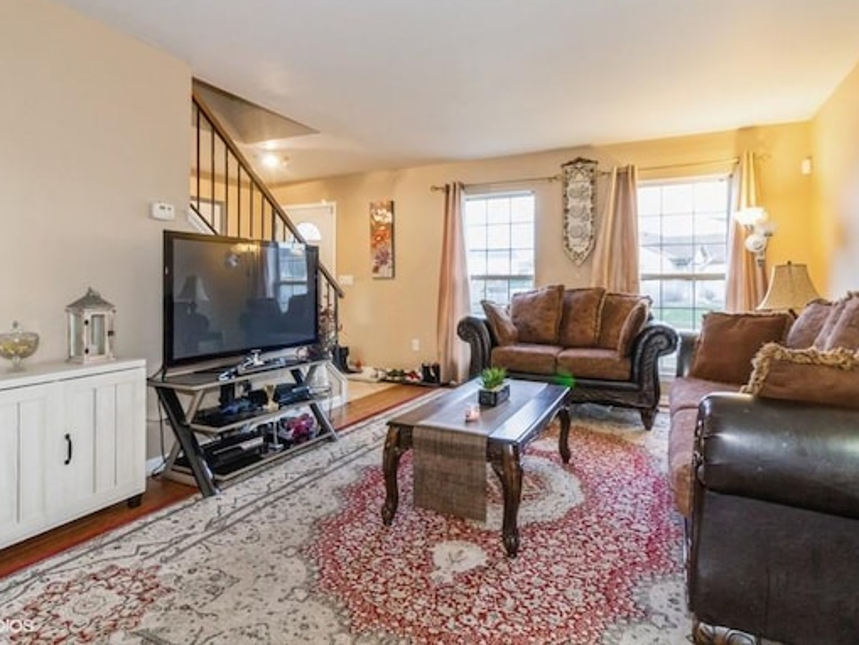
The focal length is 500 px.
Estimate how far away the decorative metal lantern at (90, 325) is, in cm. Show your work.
Endpoints: (88, 286), (93, 362)
Actual size ≈ 36.6 cm
Apparent size = sqrt((93 - 88)^2 + (362 - 286)^2) = 76 px
Distance = focal length * actual size / apparent size = 500 * 36.6 / 76 = 240.8 cm
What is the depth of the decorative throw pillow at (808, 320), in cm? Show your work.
Endpoints: (821, 298), (794, 348)
Actual size ≈ 30.7 cm
Apparent size = sqrt((821 - 794)^2 + (348 - 298)^2) = 57 px
Distance = focal length * actual size / apparent size = 500 * 30.7 / 57 = 269.3 cm
